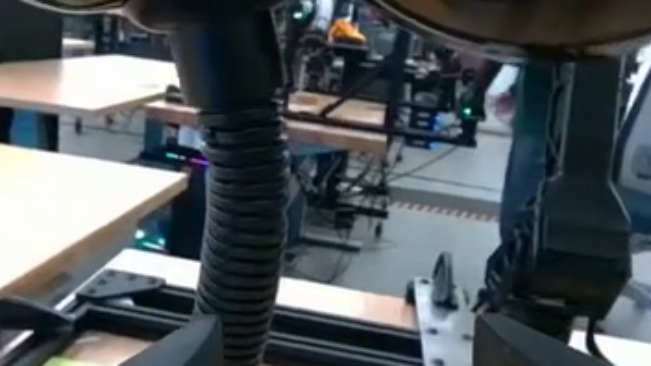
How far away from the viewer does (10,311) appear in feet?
1.425

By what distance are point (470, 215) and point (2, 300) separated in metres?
3.460

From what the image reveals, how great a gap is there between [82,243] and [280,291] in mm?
288

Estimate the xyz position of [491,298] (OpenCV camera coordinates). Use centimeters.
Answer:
(13.0, 9.2, 47.3)

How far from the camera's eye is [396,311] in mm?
595

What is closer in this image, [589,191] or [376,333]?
[589,191]

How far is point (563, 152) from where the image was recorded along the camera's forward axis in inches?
17.35

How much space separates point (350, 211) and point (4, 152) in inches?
91.76

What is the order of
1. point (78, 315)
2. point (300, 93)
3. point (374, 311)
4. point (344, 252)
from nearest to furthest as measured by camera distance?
point (78, 315) → point (374, 311) → point (300, 93) → point (344, 252)

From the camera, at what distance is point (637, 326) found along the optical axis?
2.545 metres

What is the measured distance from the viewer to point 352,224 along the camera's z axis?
330.4 cm

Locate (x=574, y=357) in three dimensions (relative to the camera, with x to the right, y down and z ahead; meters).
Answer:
(0.035, 0.025, 0.084)

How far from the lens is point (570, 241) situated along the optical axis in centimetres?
41.9

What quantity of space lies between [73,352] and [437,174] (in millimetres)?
3625

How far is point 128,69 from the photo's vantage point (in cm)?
268.7

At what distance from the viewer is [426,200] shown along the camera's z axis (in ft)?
12.072

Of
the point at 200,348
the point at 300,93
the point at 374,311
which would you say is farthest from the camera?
the point at 300,93

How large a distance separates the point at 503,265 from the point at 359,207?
9.330 feet

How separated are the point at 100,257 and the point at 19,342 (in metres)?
0.364

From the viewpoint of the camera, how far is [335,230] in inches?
128.55

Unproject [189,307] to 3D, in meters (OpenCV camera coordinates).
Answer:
(-0.123, 0.113, 0.527)

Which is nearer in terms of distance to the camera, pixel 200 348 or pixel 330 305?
pixel 200 348

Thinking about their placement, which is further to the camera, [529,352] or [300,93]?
[300,93]
